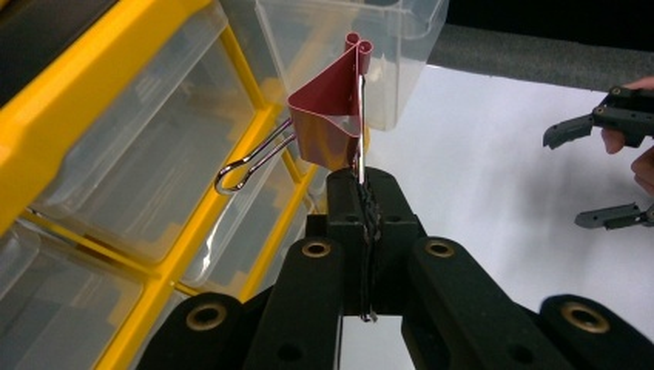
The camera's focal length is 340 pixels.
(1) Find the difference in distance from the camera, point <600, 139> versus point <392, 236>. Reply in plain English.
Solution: I'd say 326mm.
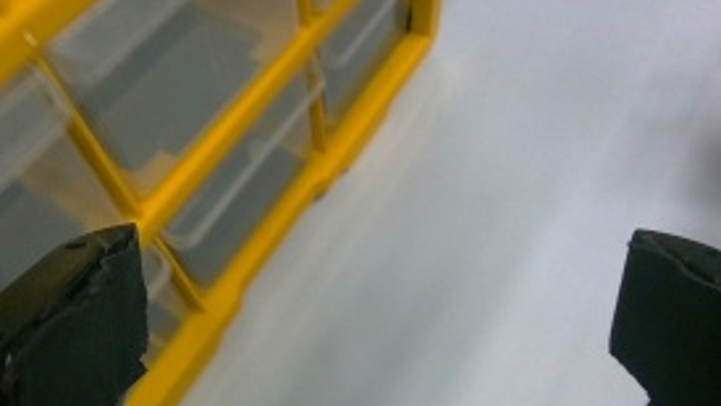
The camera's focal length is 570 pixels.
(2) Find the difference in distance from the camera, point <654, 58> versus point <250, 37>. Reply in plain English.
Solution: I'd say 188mm.
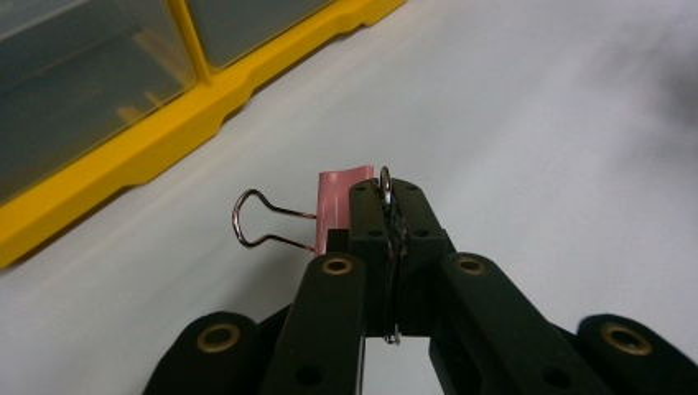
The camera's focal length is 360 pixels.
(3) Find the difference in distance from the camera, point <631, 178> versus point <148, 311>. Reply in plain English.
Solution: I'd say 56mm.
